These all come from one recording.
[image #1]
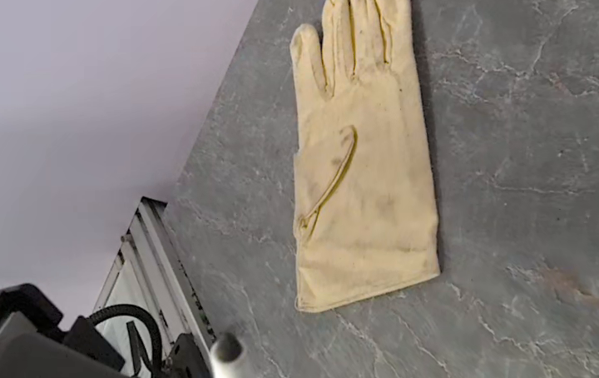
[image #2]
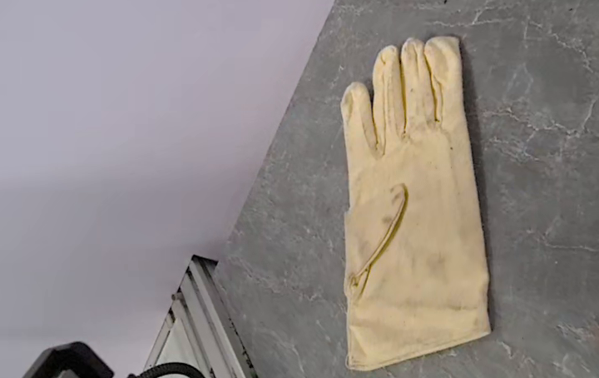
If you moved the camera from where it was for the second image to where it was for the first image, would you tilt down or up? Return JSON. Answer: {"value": "down"}
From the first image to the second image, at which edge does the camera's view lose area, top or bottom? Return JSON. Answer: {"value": "bottom"}
